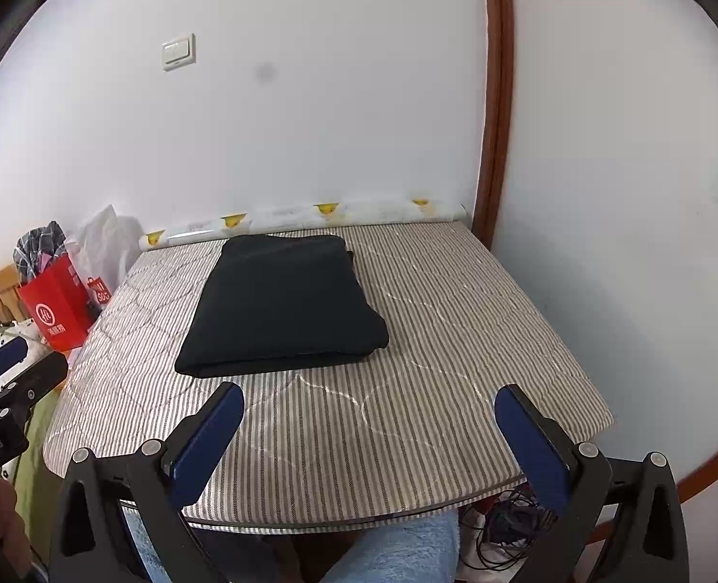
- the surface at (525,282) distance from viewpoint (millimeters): 733
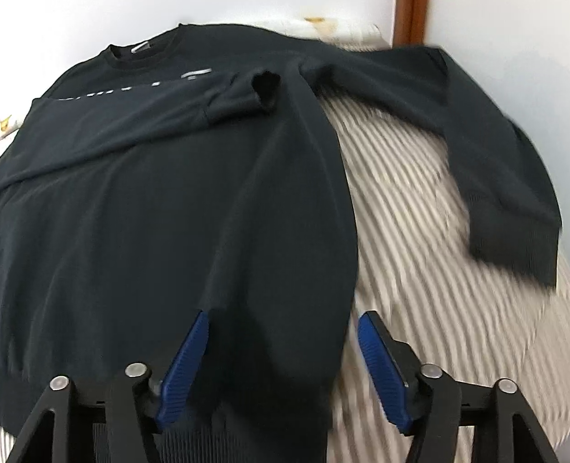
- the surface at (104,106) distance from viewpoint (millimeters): 308
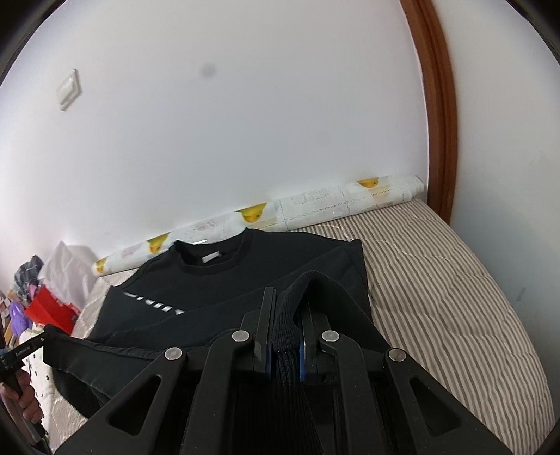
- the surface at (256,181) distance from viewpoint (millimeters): 460
